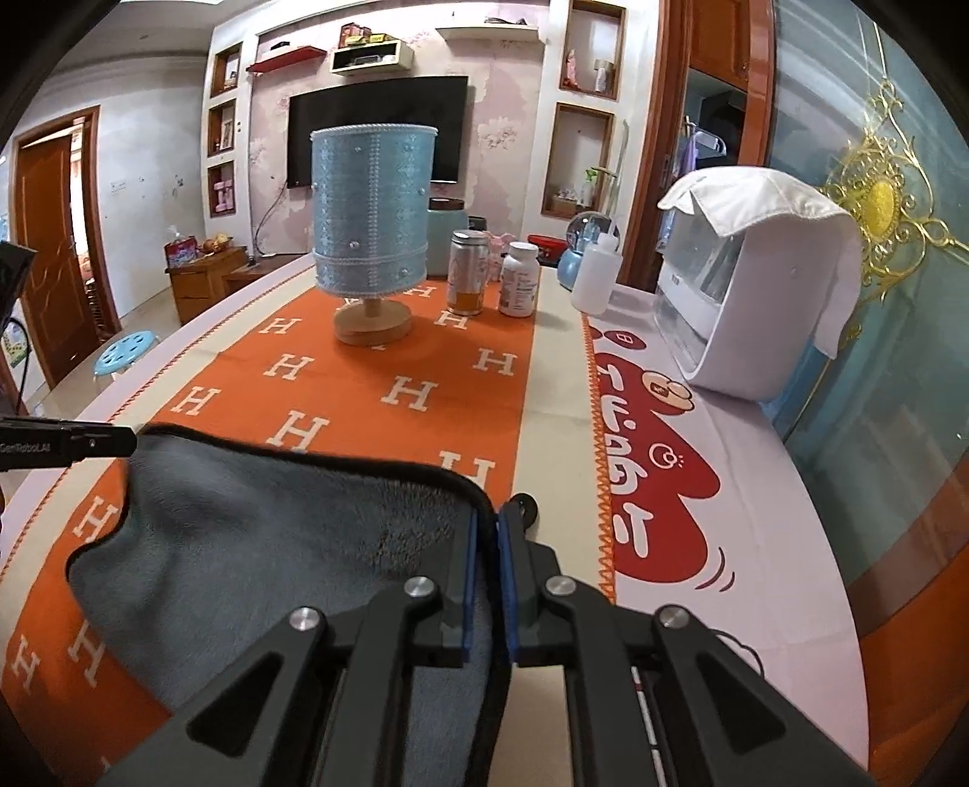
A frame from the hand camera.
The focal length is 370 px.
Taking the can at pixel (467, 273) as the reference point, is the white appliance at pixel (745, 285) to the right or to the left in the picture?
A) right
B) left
A)
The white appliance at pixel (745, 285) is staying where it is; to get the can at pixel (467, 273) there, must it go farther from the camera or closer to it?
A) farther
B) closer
B)
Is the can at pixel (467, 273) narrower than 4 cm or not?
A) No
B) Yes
A)
